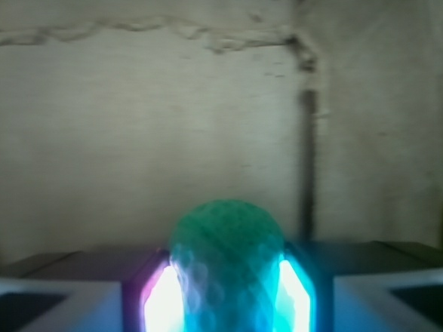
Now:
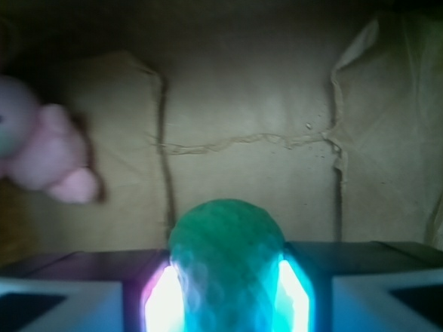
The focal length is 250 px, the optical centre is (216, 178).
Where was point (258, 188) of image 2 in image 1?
[149, 125]
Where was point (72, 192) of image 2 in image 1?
out of view
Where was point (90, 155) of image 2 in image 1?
out of view
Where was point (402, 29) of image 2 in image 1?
out of view
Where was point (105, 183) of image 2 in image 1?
out of view
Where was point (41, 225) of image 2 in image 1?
out of view
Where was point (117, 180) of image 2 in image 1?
out of view
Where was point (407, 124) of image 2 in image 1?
[416, 41]
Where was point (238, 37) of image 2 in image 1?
out of view
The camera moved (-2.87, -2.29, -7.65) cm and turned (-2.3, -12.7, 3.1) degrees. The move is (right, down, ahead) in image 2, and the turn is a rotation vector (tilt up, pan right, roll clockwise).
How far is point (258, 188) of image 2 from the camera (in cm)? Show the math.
Match in image 1: (149, 125)
Lens distortion: small
Corrected for the turn = (149, 125) rotated by (2.3, 12.7, -3.1) degrees = (203, 119)
Parallax in y = 119 - 188 = -69 px
Pixels from centre = 119 - 178 = -59 px
Depth = (focal length * move down - pixels from centre * move ahead) / parallax = (250 * (-2.29) - (-59) * (-7.65)) / (-69) = (-572.5 - 451.35) / (-69) = -1023.85 / (-69) = 14.8 cm
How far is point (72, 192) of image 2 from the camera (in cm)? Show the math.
Match in image 1: out of view, so can't triangulate
Depth ~ 14.0 cm
